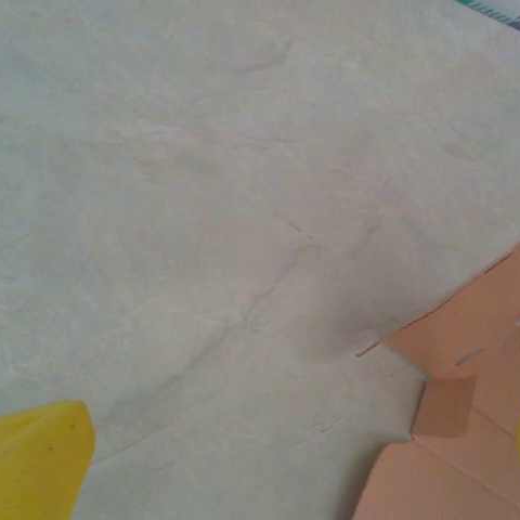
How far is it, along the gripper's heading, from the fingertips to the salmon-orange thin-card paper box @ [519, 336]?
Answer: 11.9 centimeters
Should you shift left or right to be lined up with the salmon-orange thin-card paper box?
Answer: right
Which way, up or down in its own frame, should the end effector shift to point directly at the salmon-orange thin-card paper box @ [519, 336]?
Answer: down
